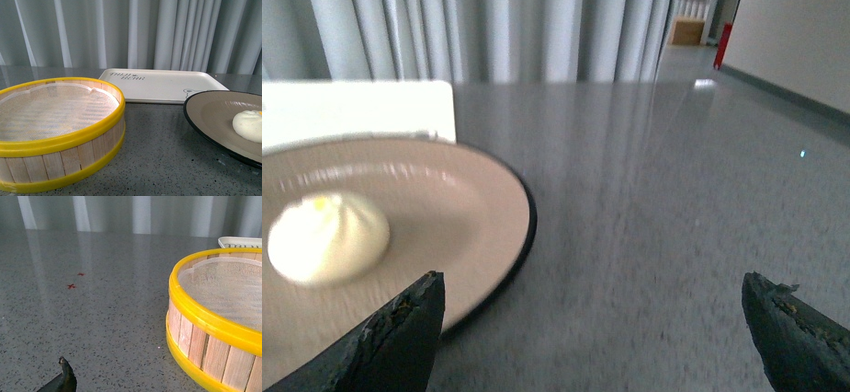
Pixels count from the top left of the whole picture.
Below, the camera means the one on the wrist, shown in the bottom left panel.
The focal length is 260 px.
- left or right to line up w/ the steamer basket at column 242, row 352?
= right
- What is the depth gap between the gripper fingertips and the steamer basket at column 242, row 352, along the approach direction only? (in cm) No need to be exact. Number only.
= 6
